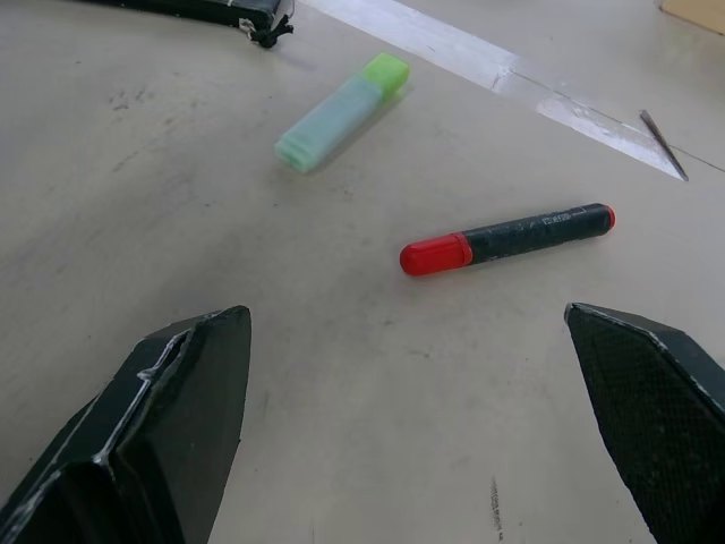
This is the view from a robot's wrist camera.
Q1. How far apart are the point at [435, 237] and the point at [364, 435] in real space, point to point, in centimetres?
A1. approx. 10.4 centimeters

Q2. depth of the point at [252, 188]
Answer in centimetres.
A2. approx. 22.9 centimeters

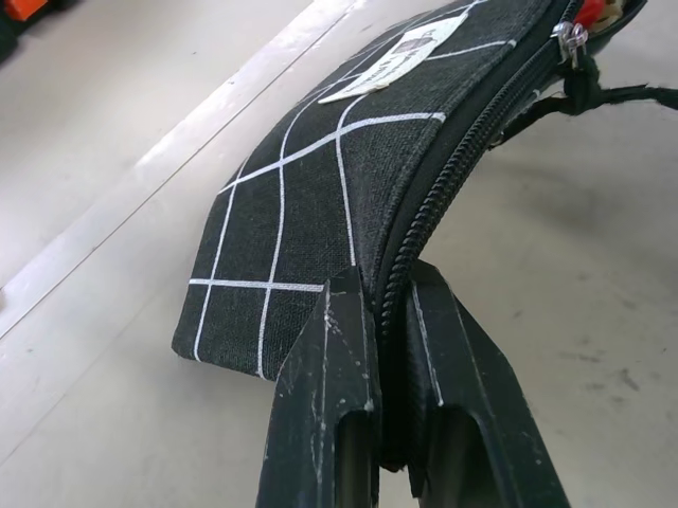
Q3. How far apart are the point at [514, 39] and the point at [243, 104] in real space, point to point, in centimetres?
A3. approx. 15.8 centimeters

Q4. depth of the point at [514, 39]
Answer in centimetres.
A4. approx. 10.1 centimeters

